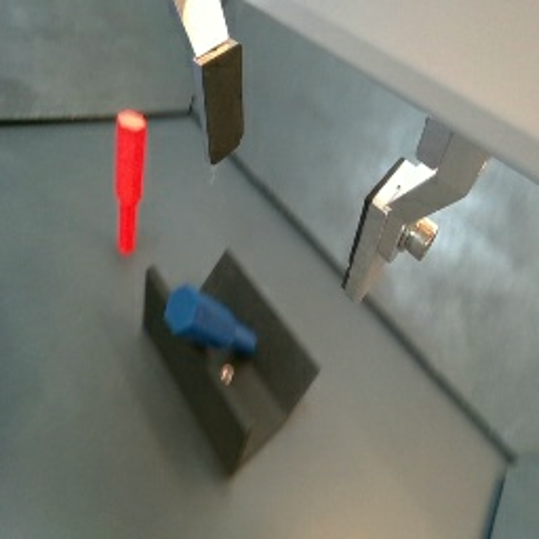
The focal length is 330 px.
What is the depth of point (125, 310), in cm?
28.2
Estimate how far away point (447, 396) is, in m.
0.340
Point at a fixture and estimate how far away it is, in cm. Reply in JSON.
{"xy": [264, 390], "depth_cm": 26.9}
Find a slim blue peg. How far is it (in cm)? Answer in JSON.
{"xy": [213, 323], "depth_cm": 21.1}
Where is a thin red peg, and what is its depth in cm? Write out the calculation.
Location: (129, 180)
Endpoints: (114, 183), (142, 183)
Size in the image = 142 − 114 = 28 px
Physical size ≈ 2.3 cm
Distance = focal length × physical size / size in the image = 330 × 2.3 / 28 = 27.1 cm
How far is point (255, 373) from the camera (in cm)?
27.5
